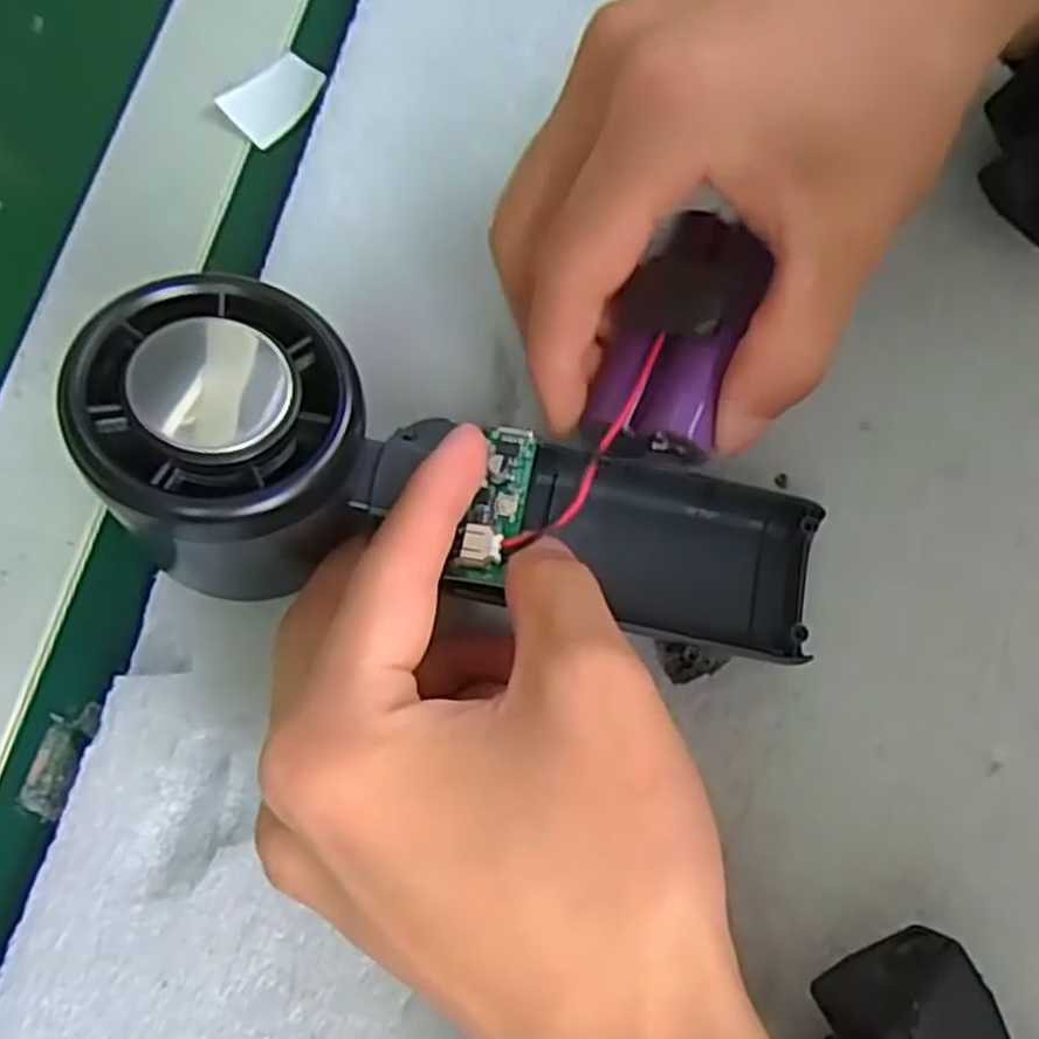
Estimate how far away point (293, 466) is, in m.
0.184
